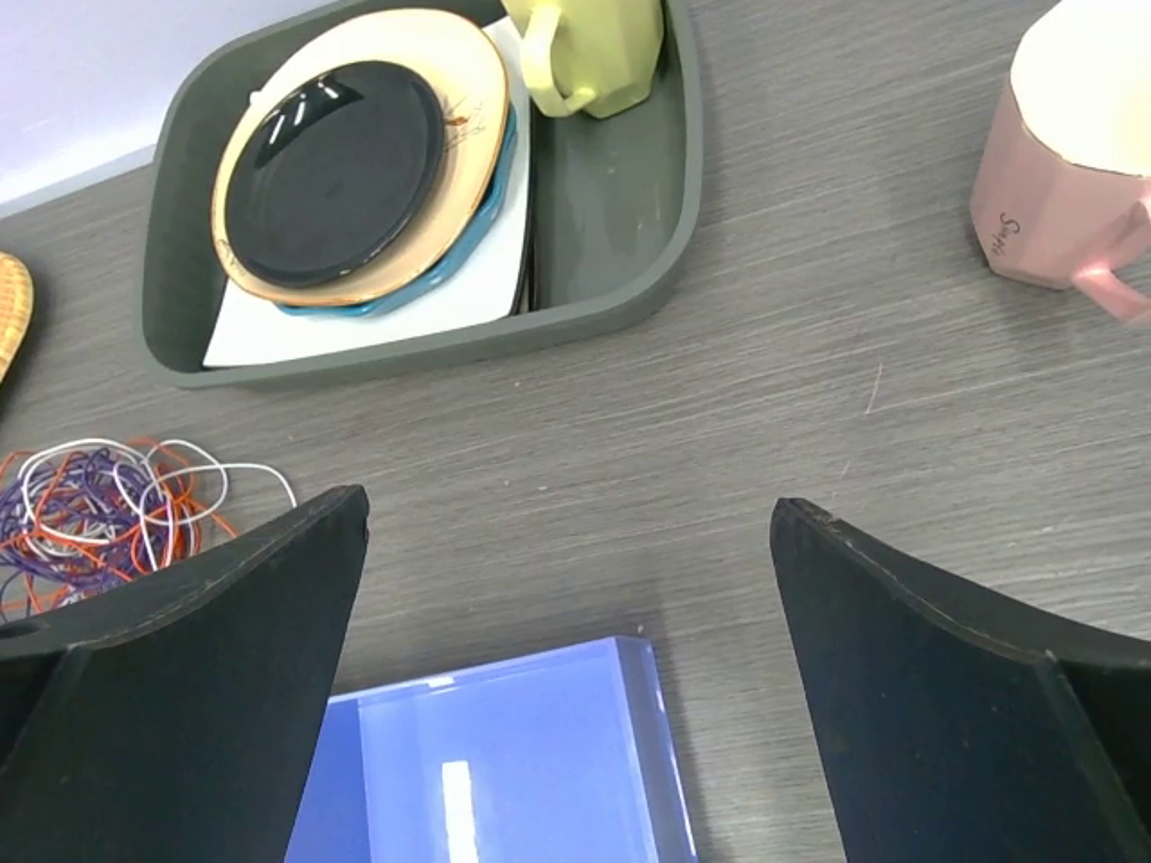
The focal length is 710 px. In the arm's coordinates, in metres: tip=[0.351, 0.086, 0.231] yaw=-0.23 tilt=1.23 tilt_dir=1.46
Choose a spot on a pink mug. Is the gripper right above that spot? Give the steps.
Pink mug: pixel (1070, 153)
Going straight down, the gripper lands at: (710, 608)
Offset right in the picture ≈ 0.149 m
Offset up in the picture ≈ 0.140 m
Picture right, in the arm's axes = (cos(yaw), sin(yaw)) = (cos(-0.23), sin(-0.23)) = (0.974, -0.228)
Picture up, in the arm's axes = (-sin(yaw), cos(yaw)) = (0.228, 0.974)
Move = offset right × picture right + offset up × picture up = 0.149 × (0.974, -0.228) + 0.140 × (0.228, 0.974) = (0.177, 0.102) m
Target = tip + move = (0.351, 0.086) + (0.177, 0.102) = (0.528, 0.188) m
Length of the move = √(0.177² + 0.102²) = 0.204 m
Lined up (within 0.02 m)? 0.204 ≥ 0.02, so no
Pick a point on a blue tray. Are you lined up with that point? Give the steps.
Blue tray: pixel (504, 756)
Going straight down, the gripper lands at: (710, 608)
Offset right in the picture ≈ -0.104 m
Offset up in the picture ≈ -0.070 m
Picture right, in the arm's axes = (cos(yaw), sin(yaw)) = (cos(-0.23), sin(-0.23)) = (0.974, -0.228)
Picture up, in the arm's axes = (-sin(yaw), cos(yaw)) = (0.228, 0.974)
Move = offset right × picture right + offset up × picture up = -0.104 × (0.974, -0.228) + (-0.070) × (0.228, 0.974) = (-0.117, -0.044) m
Target = tip + move = (0.351, 0.086) + (-0.117, -0.044) = (0.234, 0.042) m
Length of the move = √((-0.117)² + (-0.044)²) = 0.125 m
Lined up (within 0.02 m)? 0.125 ≥ 0.02, so no
